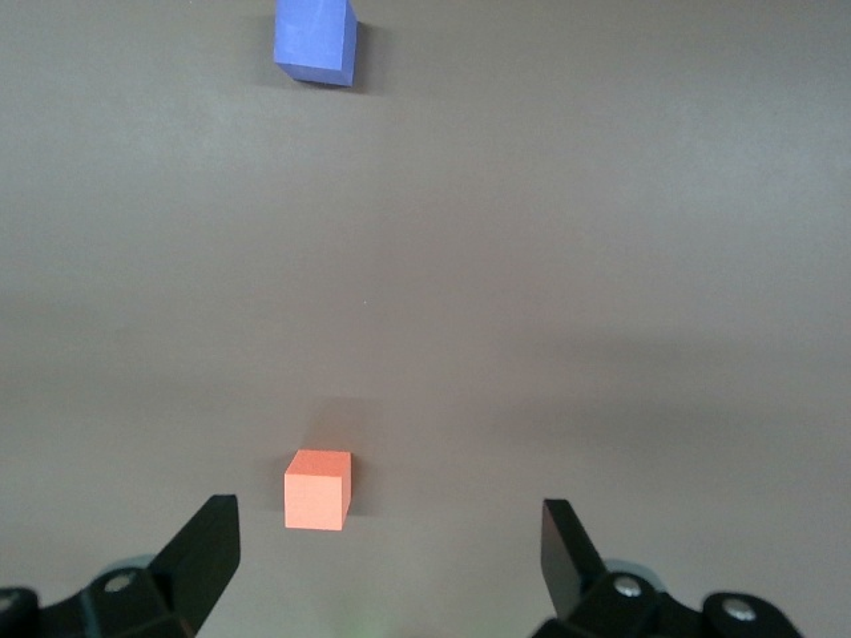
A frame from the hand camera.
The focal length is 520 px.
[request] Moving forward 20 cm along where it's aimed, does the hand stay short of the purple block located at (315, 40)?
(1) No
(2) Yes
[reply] (2)
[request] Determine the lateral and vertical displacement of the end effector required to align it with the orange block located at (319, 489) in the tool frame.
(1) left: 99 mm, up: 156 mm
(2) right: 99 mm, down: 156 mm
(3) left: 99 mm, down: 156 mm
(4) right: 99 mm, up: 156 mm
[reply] (3)
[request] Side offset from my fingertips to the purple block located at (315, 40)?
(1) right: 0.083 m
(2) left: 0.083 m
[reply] (2)
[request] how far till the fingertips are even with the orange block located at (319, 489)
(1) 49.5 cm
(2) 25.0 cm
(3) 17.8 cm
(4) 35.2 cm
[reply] (4)
